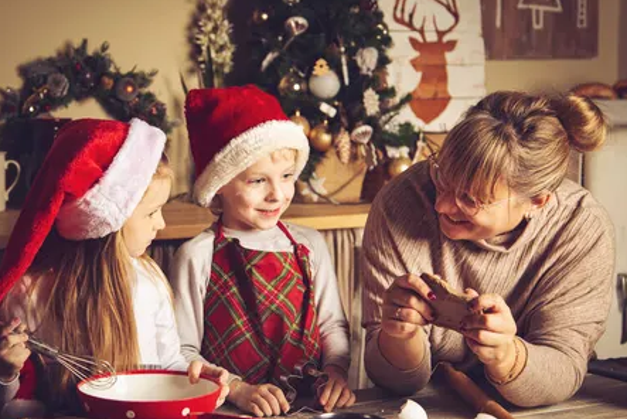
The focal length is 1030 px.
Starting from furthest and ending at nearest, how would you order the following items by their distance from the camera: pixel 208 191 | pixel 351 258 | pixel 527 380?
pixel 351 258 → pixel 208 191 → pixel 527 380

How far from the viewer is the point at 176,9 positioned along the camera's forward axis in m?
3.48

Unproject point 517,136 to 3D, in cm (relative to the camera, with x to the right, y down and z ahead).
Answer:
(35, -12, 176)

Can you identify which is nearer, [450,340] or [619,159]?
[450,340]

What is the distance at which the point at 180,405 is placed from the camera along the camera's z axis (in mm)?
1384

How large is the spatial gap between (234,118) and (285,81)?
3.69 feet

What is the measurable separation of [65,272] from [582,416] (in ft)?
2.99

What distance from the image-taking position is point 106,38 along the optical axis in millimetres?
3379

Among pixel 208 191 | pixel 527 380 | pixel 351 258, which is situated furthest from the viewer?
pixel 351 258

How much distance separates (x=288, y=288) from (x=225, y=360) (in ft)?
0.68

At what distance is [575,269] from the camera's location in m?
1.83

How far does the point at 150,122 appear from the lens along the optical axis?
11.0 ft

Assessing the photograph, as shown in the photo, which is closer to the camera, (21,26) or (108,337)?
(108,337)

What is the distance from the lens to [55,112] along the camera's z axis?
328 cm

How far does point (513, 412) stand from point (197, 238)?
806 millimetres

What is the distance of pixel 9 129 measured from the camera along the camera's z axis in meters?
3.23

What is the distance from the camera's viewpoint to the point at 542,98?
71.7 inches

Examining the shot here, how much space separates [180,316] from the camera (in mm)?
2104

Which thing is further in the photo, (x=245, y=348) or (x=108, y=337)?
(x=245, y=348)

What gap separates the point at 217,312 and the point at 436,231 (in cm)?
53

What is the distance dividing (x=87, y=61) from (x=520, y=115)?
1907mm

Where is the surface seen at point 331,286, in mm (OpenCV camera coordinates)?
(40, 169, 2250)

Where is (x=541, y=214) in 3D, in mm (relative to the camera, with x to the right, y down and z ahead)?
(413, 9, 1880)
